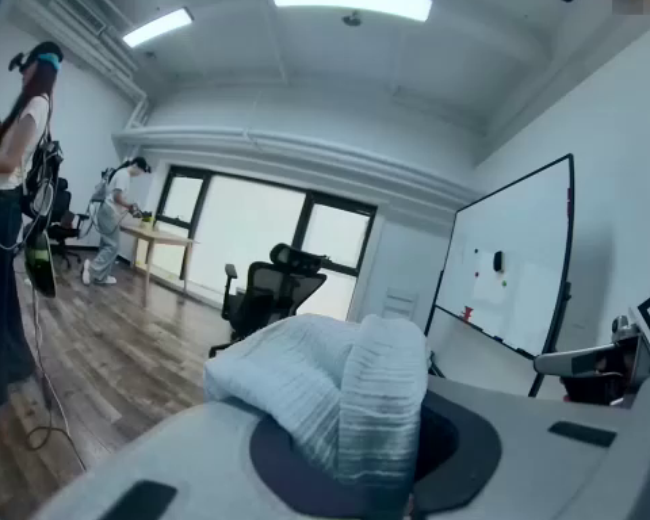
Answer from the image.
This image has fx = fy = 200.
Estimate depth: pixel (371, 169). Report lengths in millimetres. 2004 mm
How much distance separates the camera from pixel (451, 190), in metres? 1.818 m
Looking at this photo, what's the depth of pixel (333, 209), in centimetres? 264.4 cm
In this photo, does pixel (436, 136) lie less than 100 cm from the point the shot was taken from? No
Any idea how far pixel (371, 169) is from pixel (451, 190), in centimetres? 87.0 cm
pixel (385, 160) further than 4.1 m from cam No
